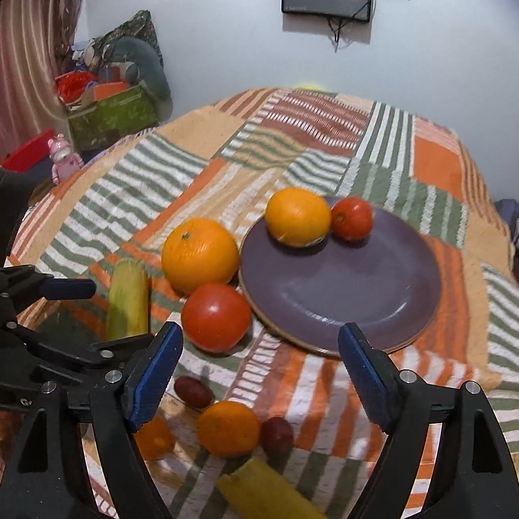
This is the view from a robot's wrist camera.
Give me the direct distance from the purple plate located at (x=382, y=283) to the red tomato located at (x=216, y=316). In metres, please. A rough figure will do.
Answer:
0.15 m
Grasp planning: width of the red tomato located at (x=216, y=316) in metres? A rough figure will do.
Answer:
0.04 m
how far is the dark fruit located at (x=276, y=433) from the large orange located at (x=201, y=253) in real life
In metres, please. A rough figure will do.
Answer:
0.13 m
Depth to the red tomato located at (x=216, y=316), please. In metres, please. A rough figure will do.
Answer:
0.15 m
